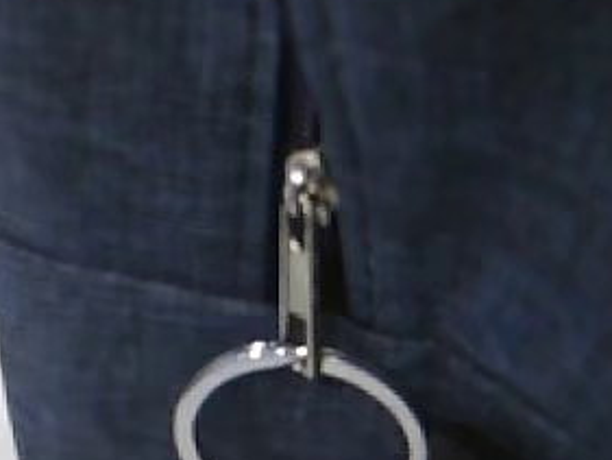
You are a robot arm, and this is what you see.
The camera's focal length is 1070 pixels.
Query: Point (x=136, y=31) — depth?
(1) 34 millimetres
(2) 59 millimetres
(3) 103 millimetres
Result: (3) 103 millimetres
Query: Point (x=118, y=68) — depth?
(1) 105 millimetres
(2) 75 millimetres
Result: (1) 105 millimetres
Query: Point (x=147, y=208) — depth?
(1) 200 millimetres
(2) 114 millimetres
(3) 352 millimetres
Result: (2) 114 millimetres
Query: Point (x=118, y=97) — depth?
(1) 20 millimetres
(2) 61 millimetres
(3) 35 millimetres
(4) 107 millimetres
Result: (4) 107 millimetres
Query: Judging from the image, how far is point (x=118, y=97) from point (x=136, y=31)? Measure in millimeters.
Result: 7 millimetres
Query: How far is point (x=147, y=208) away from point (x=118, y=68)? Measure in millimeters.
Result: 16 millimetres
